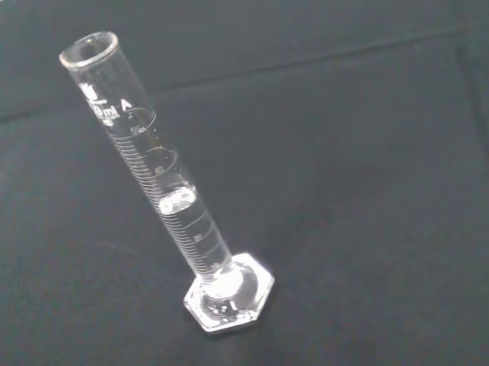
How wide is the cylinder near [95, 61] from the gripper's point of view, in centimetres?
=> 2.6 centimetres.
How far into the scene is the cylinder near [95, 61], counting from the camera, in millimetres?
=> 264 millimetres.
